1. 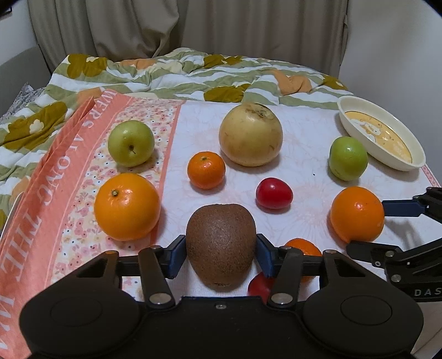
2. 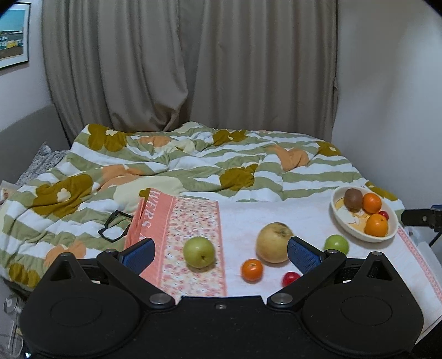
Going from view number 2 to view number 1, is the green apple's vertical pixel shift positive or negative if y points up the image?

positive

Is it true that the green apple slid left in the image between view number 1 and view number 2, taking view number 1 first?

no

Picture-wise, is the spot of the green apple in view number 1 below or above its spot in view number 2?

above

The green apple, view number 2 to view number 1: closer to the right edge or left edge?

left edge

